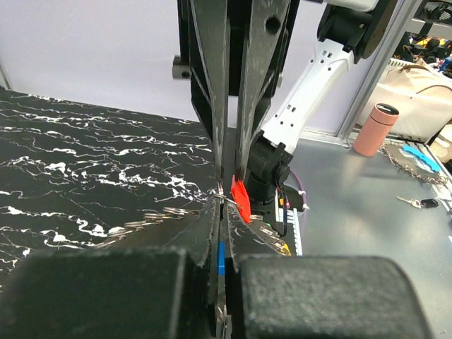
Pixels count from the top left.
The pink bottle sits sixty-nine centimetres from the camera.
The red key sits fifteen centimetres from the camera.
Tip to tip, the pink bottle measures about fourteen centimetres.
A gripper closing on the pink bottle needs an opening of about six centimetres.
